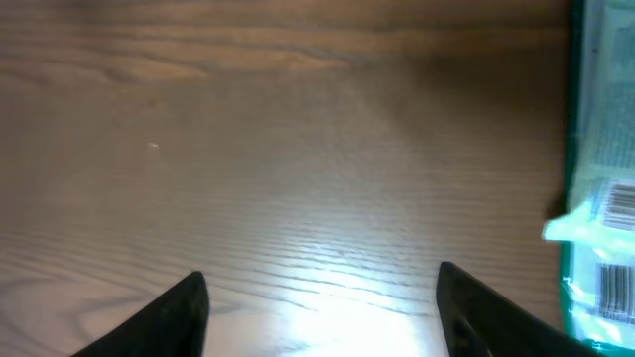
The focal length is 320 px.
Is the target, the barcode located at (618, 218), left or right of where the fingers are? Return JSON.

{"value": "right"}

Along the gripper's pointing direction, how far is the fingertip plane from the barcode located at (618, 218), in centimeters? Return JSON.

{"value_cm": 6.1}

